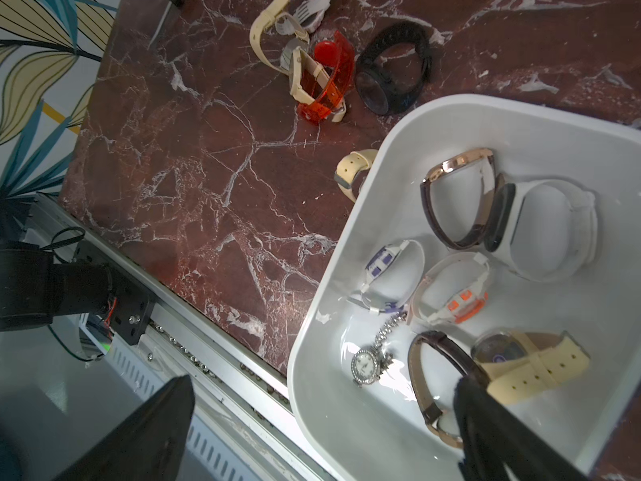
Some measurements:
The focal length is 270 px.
1. How far should the hand move laterally to line up with the watch at <382, 95>? I need it in m. Positive means right.
0.053
2. Say the depth of the watch at <382, 95>. I need it in m.
0.231
3. Based on the hand-eye camera, up or down to aim at the watch at <382, 95>?
up
